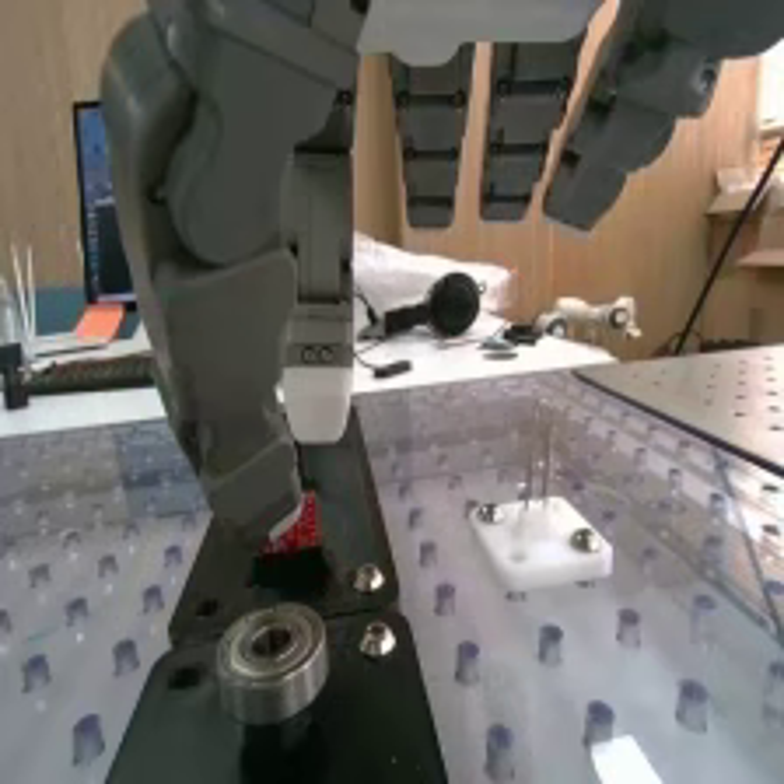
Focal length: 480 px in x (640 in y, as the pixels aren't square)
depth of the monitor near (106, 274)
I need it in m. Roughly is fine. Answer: roughly 0.95m
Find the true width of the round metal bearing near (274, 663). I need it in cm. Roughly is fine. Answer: roughly 2cm
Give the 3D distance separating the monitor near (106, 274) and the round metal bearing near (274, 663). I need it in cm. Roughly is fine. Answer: roughly 104cm
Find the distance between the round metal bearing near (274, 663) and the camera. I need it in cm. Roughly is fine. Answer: roughly 10cm
